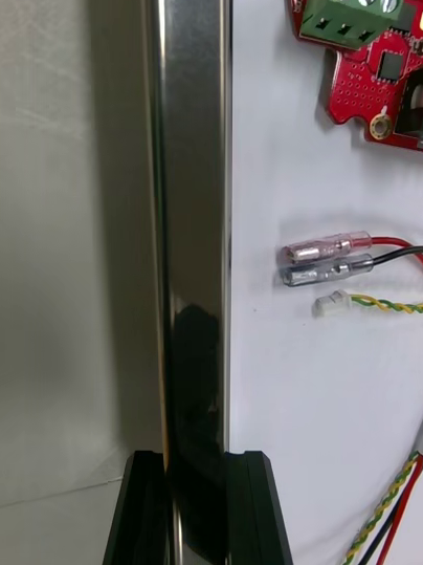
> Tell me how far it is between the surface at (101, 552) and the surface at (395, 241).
126 millimeters
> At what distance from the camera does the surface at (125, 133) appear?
88 millimeters
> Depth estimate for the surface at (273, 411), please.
128 millimeters
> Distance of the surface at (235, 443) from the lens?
128 millimeters
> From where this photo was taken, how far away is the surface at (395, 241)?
122 millimeters
